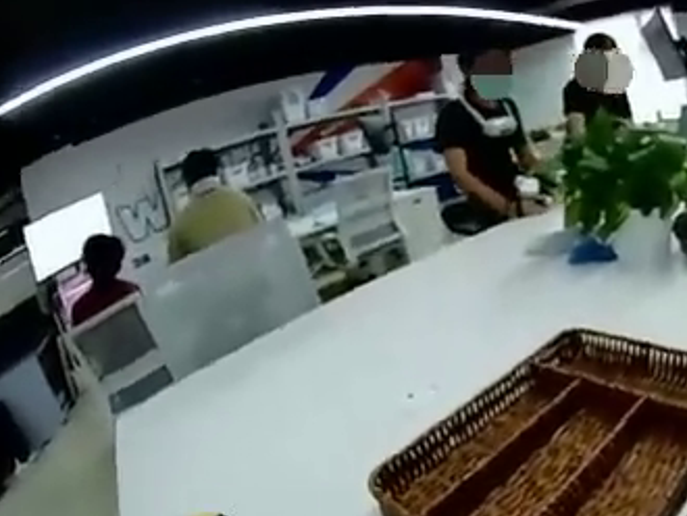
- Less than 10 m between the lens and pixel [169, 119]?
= Yes.
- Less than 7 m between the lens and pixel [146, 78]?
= Yes.
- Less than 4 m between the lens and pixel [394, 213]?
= Yes.
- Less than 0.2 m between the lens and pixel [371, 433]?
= No.
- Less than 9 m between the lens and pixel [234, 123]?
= Yes.
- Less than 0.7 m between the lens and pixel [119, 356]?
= No.
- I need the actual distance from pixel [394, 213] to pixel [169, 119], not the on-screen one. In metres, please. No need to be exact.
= 3.0
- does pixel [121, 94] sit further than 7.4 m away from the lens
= No.
